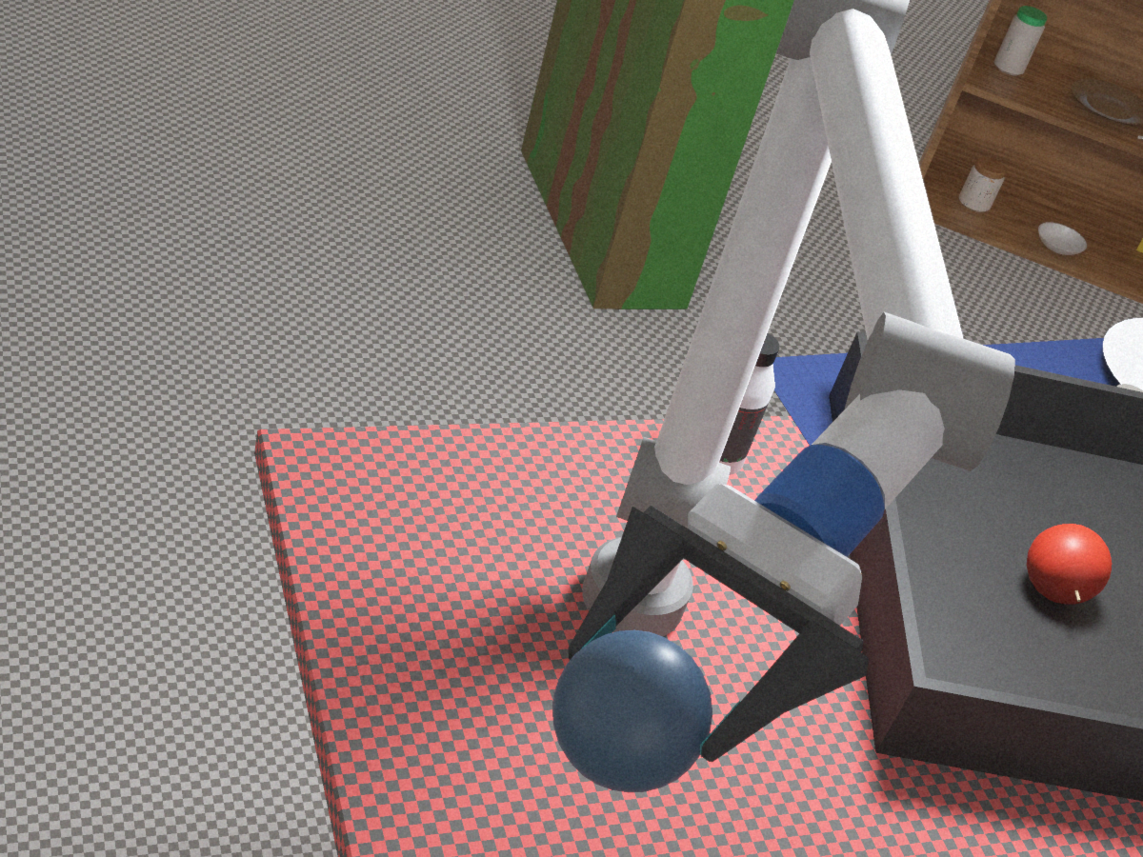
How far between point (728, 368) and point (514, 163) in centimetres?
207.6

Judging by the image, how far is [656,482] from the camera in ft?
3.537

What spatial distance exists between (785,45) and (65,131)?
212.4 cm

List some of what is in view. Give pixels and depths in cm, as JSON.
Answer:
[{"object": "ball", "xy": [631, 711], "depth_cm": 62.8}]

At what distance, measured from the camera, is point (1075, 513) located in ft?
4.519

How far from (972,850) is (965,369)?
1.554 ft

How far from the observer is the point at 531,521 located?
122.2 cm

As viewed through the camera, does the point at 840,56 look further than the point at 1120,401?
No

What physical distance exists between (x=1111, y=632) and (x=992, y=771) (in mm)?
208

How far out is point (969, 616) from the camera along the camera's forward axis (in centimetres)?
124.9

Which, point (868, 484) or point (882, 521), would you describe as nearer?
point (868, 484)

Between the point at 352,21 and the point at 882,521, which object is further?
the point at 352,21

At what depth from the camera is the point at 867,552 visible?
4.044 feet

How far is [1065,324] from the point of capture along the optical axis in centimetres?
306.9

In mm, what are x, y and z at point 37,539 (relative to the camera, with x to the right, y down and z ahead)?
(-702, 146, 2087)

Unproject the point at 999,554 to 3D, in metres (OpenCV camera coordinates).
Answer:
(0.354, 0.104, 1.313)

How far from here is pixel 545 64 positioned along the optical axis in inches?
115.73

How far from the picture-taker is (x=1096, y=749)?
1.113m
